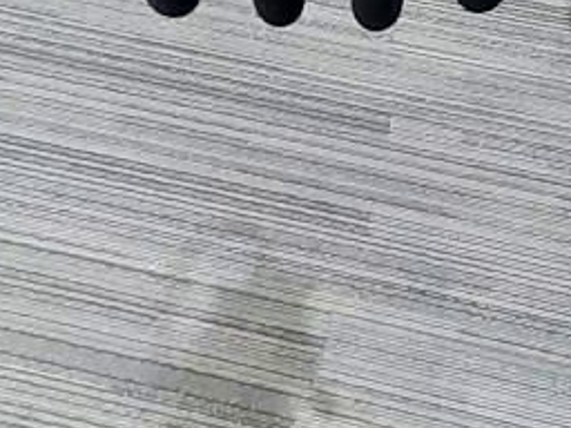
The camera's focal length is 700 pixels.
estimated 3D distance, the spot at pixel (x=326, y=61) to the spot at pixel (x=458, y=174): 19.0 cm.
point-to-point distance the spot at pixel (x=41, y=226)–the spot at pixel (x=61, y=273): 5.2 cm.
lens-to-spot at pixel (x=458, y=174) distance: 68.6 cm.
camera depth of the spot at pixel (x=326, y=61): 74.6 cm.
